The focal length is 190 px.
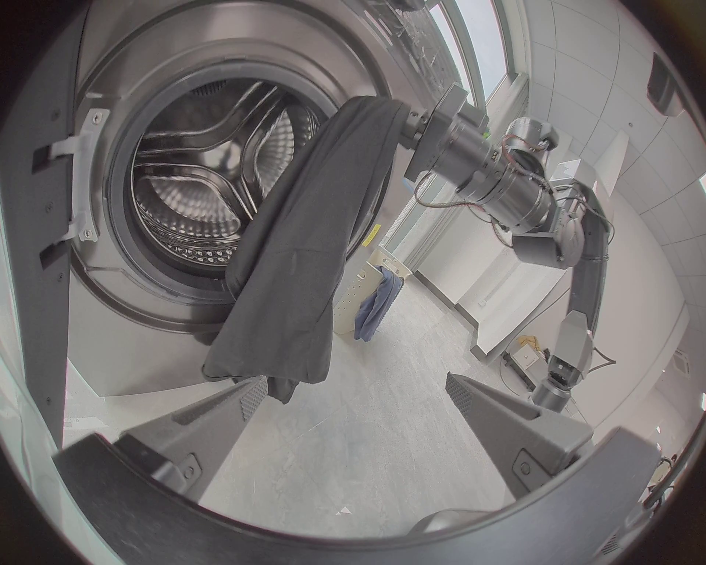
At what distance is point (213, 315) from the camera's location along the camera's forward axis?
273 mm

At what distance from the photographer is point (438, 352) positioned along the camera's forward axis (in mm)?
1220

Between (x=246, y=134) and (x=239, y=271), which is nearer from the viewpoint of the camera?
(x=239, y=271)

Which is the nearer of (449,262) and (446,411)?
(446,411)

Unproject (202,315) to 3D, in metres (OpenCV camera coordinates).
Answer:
(-0.243, 0.054, 0.256)

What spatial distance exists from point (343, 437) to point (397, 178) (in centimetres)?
67.9

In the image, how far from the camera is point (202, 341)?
285 mm

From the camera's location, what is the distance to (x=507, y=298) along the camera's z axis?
6.261ft

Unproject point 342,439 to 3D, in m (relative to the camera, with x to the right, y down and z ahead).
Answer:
(-0.030, 0.465, 0.462)

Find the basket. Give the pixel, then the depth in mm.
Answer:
[359,295], 720 mm

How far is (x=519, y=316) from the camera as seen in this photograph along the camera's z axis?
1.285 meters

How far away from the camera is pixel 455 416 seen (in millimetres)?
763

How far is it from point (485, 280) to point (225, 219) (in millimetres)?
2570

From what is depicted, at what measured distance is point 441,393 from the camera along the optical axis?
34.09 inches

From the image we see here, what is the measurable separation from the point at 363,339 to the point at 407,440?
1.395 feet

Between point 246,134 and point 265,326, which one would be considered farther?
point 246,134

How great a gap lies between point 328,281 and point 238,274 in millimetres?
118

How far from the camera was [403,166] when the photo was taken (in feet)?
0.987
